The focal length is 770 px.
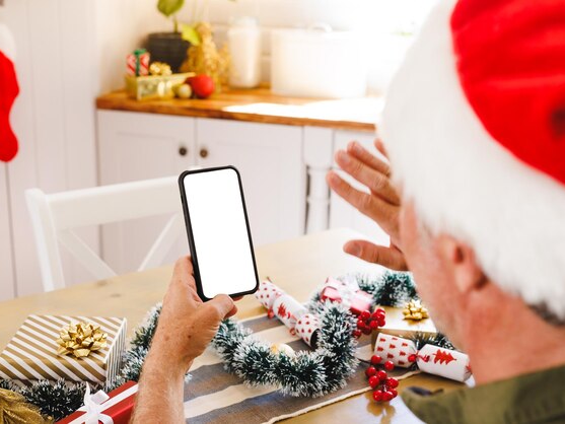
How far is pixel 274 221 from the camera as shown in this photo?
100 inches

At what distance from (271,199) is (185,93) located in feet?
1.56

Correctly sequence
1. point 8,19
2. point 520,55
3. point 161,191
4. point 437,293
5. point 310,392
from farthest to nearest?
point 8,19
point 161,191
point 310,392
point 437,293
point 520,55

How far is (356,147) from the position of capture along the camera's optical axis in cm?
99

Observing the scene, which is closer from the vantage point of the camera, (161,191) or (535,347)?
(535,347)

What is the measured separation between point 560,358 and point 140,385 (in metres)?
0.50

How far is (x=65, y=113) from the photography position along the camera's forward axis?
2535 millimetres

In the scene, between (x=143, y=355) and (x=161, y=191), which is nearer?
(x=143, y=355)

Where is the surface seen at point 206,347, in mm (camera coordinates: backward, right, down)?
(-1021, -101, 180)

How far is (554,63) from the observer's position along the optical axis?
0.53 meters

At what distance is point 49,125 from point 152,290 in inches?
53.1

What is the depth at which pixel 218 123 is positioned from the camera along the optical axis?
8.13 ft

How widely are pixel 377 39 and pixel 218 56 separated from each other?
0.58m

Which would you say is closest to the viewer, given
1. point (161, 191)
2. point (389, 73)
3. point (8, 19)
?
point (161, 191)

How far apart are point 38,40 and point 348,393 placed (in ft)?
5.96

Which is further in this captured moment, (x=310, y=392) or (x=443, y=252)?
(x=310, y=392)

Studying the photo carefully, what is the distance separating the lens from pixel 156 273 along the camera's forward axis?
1414mm

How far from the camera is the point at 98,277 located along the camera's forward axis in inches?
61.8

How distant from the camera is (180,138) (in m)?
2.54

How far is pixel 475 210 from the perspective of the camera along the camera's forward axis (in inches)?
22.6

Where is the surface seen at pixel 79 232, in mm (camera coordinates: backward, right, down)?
(-2660, -703, 72)

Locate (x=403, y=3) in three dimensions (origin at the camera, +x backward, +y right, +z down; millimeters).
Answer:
(-2744, 428, -740)

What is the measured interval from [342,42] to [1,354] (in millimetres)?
1843
